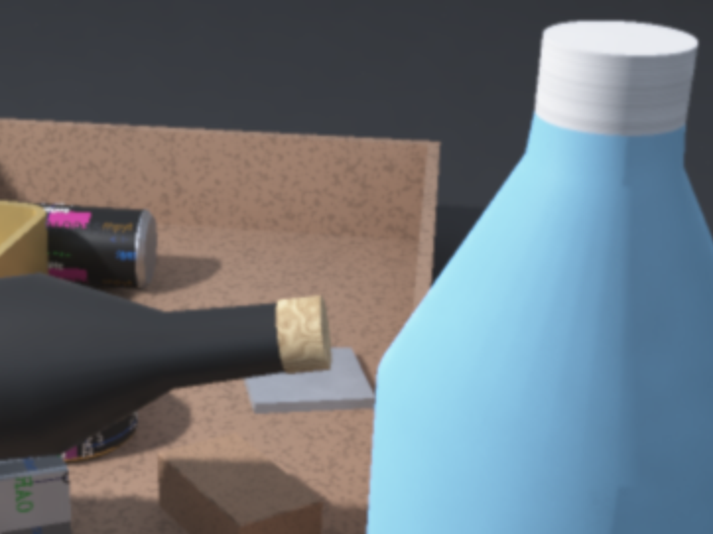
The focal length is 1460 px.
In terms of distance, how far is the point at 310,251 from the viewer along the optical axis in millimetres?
1054

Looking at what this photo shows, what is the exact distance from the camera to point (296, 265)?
3.370 ft

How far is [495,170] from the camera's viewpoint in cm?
125.8

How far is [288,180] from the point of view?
107.4cm

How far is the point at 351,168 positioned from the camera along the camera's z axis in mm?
1068

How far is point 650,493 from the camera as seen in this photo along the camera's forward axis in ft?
0.97

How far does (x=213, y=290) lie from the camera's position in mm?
977
